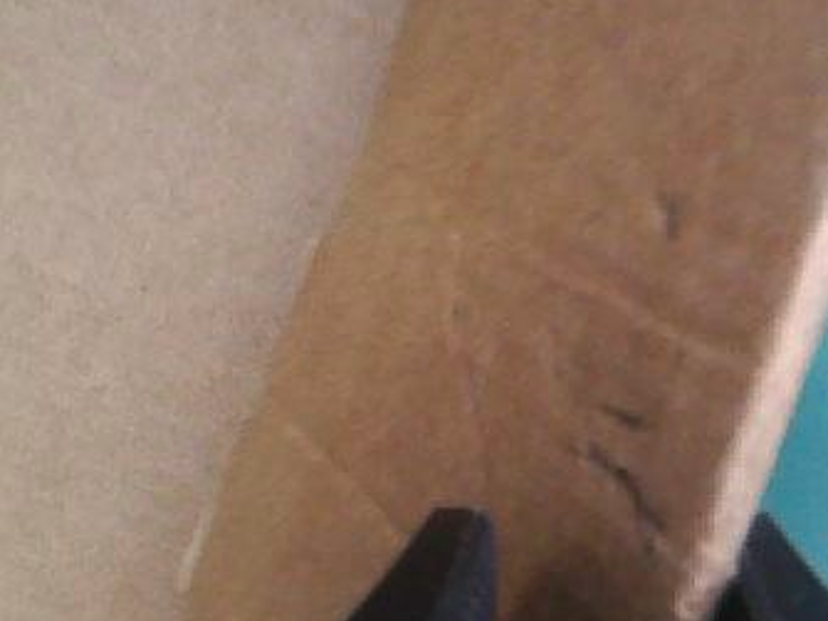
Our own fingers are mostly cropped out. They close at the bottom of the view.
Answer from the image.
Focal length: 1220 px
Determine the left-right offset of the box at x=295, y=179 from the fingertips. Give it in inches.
2.0 inches to the left, more or less.
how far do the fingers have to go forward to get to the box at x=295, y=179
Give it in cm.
9.6 centimetres.
